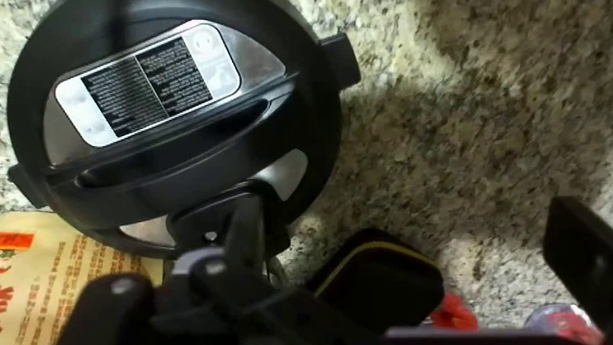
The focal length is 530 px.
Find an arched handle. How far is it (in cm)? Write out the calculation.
Location: (190, 191)
Opposite edges: (63, 216), (313, 122)
Size in pixels = √((313 - 63)² + (216 - 122)²) = 267 px
Real size ≈ 17.3 cm
Depth = focal length × real size / size in pixels = 530 × 17.3 / 267 = 34.3 cm
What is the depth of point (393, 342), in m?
0.087
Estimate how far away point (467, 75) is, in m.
0.401
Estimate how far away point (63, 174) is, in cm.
33.4
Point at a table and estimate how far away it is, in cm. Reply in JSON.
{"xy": [420, 1], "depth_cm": 36.5}
